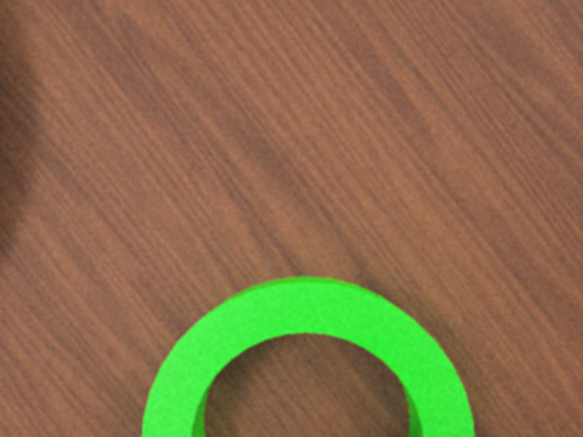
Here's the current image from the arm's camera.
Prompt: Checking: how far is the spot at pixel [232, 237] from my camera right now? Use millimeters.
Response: 204

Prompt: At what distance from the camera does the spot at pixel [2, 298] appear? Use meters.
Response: 0.206

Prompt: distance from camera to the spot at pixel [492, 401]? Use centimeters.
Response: 20.1

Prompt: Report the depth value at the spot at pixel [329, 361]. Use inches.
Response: 8.0

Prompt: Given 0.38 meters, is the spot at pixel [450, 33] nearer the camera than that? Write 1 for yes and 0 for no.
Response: 1

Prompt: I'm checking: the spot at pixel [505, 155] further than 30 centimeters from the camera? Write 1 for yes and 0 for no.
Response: 0

